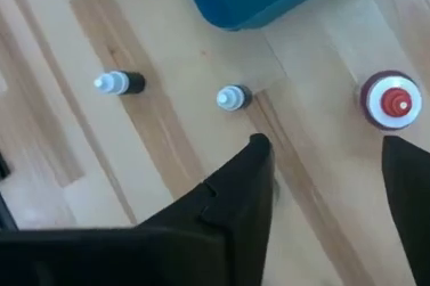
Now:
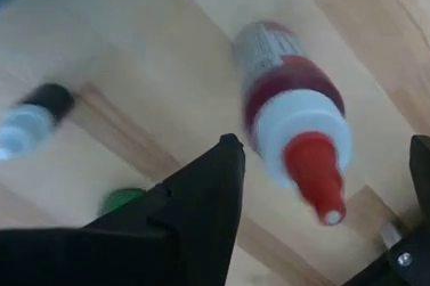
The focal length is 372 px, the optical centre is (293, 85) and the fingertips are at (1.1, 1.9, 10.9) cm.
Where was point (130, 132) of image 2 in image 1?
[277, 129]
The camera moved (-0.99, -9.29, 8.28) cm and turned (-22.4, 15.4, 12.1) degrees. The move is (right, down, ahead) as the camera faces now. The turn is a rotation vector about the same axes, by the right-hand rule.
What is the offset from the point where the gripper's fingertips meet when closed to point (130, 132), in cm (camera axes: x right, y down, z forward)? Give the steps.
Match in image 1: (277, 129)
Lens distortion: small
With the camera's turn undone = (277, 129) rotated by (22.4, -15.4, -12.1) degrees = (165, -6)
Shift in y = -6 - 132 = -138 px
Pixels from centre = -6 - 85 = -91 px
Depth = (focal length * move down - pixels from centre * move ahead) / shift = (372 * (-9.29) - (-91) * 8.28) / (-138) = (-3455.88 - (-753.48)) / (-138) = -2702.4 / (-138) = 19.6 cm
Right of the camera = (x - centre x) * depth / focal length = (130 - 293) * 19.6 / 372 = -8.6 cm
Down from the camera = (y - centre y) * depth / focal length = (132 - 85) * 19.6 / 372 = 2.5 cm
From the fingertips = (right, down, depth) - fingertips = (-8.6, 2.5, 19.6) - (1.1, 1.9, 10.9) = (-9.7, 0.6, 8.7) cm
Between the fingers? no
